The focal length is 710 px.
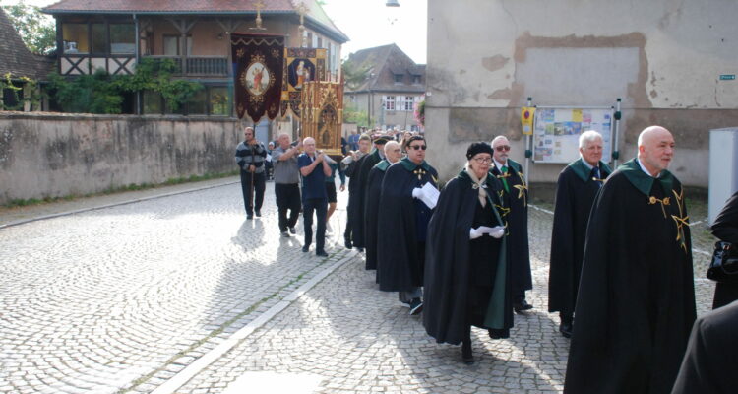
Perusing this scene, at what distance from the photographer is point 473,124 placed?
1769 cm

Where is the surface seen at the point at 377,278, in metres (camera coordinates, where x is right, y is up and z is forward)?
(0.10, -0.93, 8.12)

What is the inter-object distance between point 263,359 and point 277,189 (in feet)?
22.5

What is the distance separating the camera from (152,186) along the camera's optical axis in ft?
73.8

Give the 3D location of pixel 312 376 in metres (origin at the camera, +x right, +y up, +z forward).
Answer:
(-0.44, -1.41, 5.54)

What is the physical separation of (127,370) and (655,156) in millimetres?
4282

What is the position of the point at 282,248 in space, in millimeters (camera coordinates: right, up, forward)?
(-1397, -838, 11453)

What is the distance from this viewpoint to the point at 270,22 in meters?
36.9

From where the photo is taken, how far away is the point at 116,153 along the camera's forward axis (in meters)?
20.7

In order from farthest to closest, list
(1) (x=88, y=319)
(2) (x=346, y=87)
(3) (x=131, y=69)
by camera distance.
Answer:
(2) (x=346, y=87) > (3) (x=131, y=69) > (1) (x=88, y=319)

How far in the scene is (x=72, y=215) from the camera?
15.4 m

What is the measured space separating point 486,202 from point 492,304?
0.86 meters

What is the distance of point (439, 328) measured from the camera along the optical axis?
5.86m

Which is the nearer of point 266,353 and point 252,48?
point 266,353

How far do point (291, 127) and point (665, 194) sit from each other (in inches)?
1424

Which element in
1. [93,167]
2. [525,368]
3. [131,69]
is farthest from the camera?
[131,69]

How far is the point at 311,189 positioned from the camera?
10.9 m

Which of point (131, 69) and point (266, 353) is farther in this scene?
point (131, 69)

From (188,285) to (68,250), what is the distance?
3.34 meters

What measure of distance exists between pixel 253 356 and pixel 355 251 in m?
5.36

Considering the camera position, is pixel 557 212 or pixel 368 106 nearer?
pixel 557 212

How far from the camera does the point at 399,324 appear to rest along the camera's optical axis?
23.4 ft

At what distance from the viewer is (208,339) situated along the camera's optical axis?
6.56 metres
